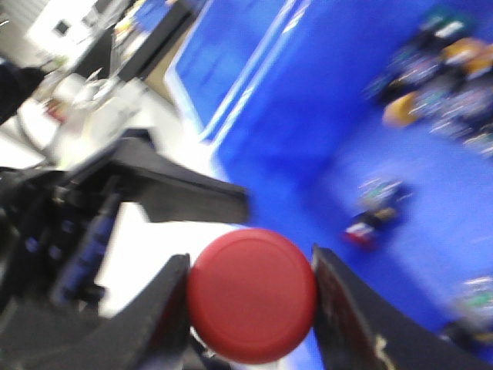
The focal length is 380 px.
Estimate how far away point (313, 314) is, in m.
0.099
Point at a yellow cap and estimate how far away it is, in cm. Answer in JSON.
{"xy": [397, 116], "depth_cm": 44.5}
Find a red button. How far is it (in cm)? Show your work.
Location: (252, 288)
Edge pixels: (188, 296), (316, 296)
Span in pixels = 316 − 188 = 128 px
Actual span ≈ 3.4 cm
Distance = focal length × actual span ÷ span in pixels = 380 × 3.4 ÷ 128 = 10.1 cm
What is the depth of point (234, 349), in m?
0.095
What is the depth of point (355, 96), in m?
0.505
